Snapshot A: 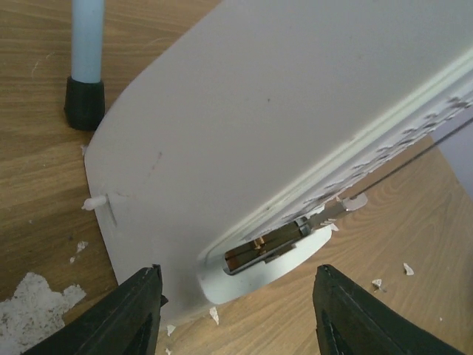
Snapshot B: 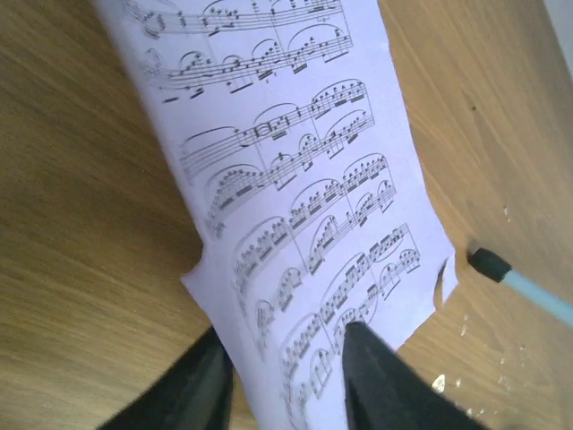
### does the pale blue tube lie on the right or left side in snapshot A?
left

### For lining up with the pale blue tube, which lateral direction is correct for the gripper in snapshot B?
right

